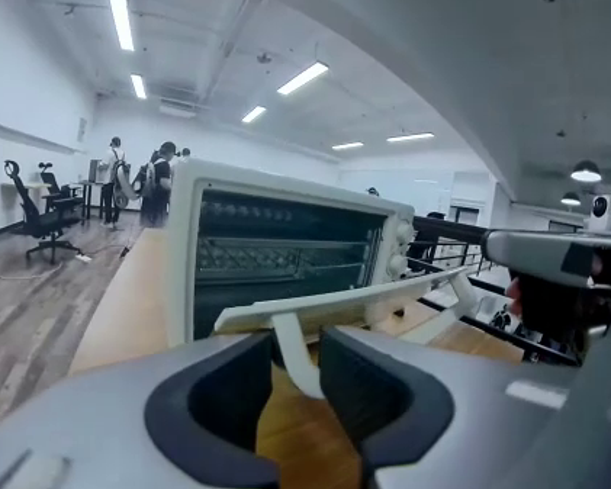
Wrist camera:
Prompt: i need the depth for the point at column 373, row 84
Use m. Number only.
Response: 3.68

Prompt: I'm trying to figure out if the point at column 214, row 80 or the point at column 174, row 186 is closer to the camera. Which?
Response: point at column 174, row 186

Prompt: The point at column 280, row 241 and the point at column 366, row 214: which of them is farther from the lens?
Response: point at column 366, row 214

